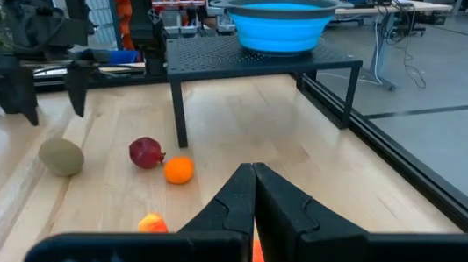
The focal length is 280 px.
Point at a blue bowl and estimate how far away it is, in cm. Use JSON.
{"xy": [281, 22], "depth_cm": 43.0}
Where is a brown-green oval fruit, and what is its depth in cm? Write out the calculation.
Pixel: (61, 155)
Opposite edges: (46, 141), (77, 172)
Apparent size = sqrt((77 - 46)^2 + (172 - 141)^2) = 44 px
Actual size: about 6.5 cm
Distance = focal length * actual size / apparent size = 280 * 6.5 / 44 = 41.4 cm
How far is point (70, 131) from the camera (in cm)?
54.0
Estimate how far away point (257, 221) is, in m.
0.09
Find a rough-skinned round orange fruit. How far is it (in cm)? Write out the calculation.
Pixel: (178, 167)
Opposite edges: (164, 170), (193, 170)
Apparent size = 193 - 164 = 29 px
Actual size: about 4.1 cm
Distance = focal length * actual size / apparent size = 280 * 4.1 / 29 = 39.6 cm
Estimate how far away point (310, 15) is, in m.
0.42
